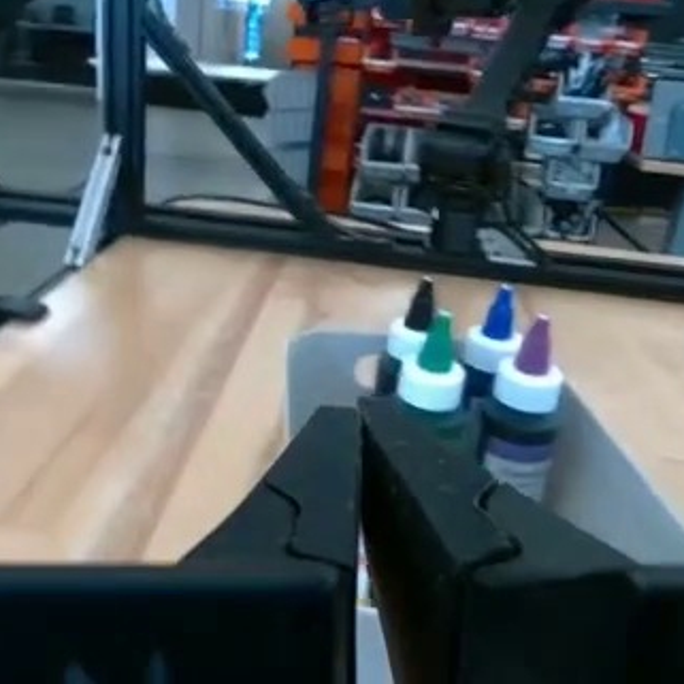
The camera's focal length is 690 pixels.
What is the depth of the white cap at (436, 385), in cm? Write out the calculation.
Physical size ≈ 2.8 cm
Edge pixels: (399, 378), (464, 391)
Size in the image = √((464 - 399)² + (391 - 378)²) = 66 px
Depth = focal length × physical size / size in the image = 690 × 2.8 / 66 = 29.3 cm
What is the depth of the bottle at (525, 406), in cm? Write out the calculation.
Physical size ≈ 3.3 cm
Edge pixels: (480, 400), (556, 410)
Size in the image = √((556 - 480)² + (410 - 400)²) = 77 px
Depth = focal length × physical size / size in the image = 690 × 3.3 / 77 = 29.6 cm
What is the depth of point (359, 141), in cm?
242.4
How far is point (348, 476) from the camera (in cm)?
7.6
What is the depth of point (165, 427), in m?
0.419
